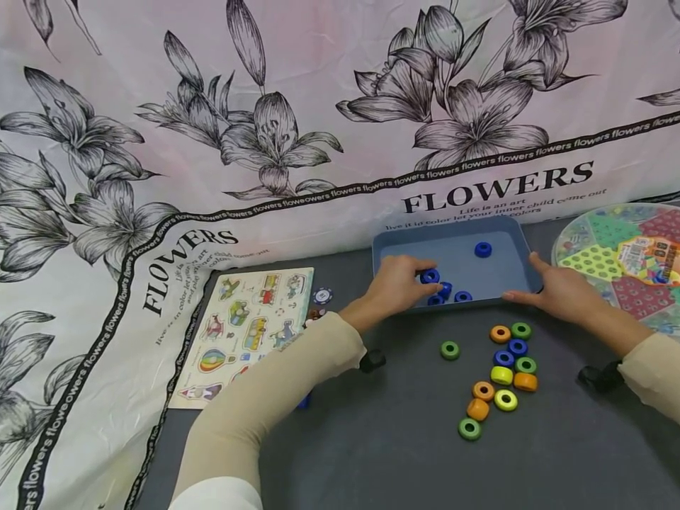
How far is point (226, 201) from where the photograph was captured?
59.8cm

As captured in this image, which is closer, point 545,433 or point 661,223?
point 545,433

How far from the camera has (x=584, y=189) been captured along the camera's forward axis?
559 mm

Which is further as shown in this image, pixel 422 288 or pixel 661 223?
pixel 661 223

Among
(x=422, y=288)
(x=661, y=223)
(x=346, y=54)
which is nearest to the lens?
(x=346, y=54)

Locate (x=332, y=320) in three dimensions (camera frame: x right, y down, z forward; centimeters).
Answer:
(-0.9, 8.8, 42.2)

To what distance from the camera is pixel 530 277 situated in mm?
556

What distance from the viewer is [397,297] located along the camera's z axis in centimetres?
45.1

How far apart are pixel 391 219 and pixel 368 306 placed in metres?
0.25

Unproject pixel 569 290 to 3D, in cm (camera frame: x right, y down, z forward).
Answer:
(31.1, 5.3, 44.6)

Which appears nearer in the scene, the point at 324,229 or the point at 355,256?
the point at 324,229

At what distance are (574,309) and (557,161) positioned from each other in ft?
0.85

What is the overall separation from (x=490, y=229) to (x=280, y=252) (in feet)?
1.37

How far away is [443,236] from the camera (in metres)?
0.68

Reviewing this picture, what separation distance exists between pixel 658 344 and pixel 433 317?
291 millimetres

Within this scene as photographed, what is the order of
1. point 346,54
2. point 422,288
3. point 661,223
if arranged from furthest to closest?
point 661,223 > point 422,288 > point 346,54

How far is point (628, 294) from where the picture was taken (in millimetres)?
495

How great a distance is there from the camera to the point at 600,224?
593 mm

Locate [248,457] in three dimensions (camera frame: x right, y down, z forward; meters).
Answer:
(-0.086, 0.212, 0.331)

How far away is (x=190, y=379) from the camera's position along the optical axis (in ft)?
2.07

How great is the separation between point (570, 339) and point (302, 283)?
470mm

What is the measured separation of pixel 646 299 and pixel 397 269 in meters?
0.38

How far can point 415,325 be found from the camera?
0.58 meters
